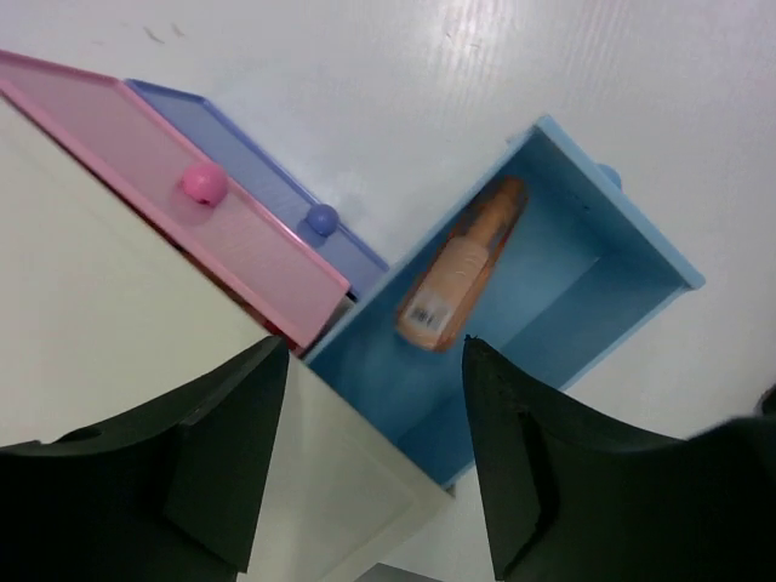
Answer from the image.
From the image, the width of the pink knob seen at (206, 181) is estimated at 1.7 centimetres.
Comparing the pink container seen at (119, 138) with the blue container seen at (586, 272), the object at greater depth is the blue container.
